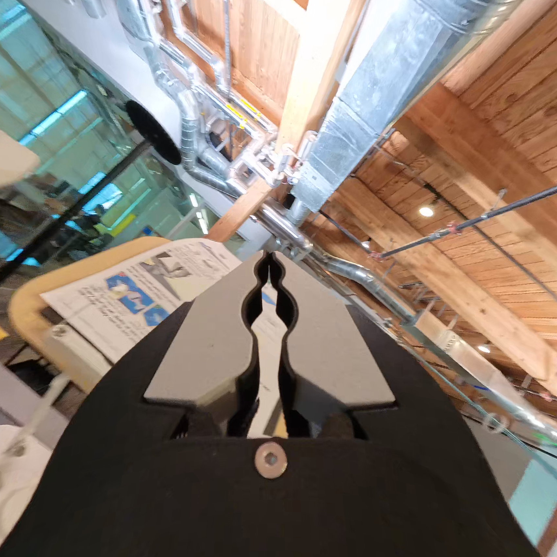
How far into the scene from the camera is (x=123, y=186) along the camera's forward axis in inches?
175.20

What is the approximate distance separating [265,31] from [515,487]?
787.5cm

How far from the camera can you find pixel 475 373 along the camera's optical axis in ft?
10.49

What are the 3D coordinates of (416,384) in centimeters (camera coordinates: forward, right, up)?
(7.0, 3.6, -2.7)

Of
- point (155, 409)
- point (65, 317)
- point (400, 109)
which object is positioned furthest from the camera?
point (400, 109)

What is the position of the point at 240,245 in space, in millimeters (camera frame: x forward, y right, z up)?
(4154, -623, 530)

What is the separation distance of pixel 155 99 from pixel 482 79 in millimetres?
2869

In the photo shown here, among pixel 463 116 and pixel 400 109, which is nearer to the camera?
pixel 400 109

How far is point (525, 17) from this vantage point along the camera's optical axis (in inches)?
54.26

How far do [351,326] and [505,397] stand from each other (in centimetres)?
434.9

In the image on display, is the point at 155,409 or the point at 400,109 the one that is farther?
the point at 400,109

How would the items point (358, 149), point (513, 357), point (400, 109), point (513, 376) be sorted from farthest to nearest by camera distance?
point (513, 376), point (513, 357), point (358, 149), point (400, 109)

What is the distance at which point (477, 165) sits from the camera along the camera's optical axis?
178.9cm

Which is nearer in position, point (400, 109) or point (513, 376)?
point (400, 109)

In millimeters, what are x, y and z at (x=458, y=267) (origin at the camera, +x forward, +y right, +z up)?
(3120, 2071, 133)

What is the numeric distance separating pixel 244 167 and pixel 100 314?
3096 millimetres

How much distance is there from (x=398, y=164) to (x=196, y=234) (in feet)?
9.75

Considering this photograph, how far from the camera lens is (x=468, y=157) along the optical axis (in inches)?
70.30

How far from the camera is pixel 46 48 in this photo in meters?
4.07

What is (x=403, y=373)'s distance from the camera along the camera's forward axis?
72mm

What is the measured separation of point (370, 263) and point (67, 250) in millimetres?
4682

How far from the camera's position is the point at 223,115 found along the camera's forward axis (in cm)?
313.5

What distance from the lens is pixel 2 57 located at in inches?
147.74
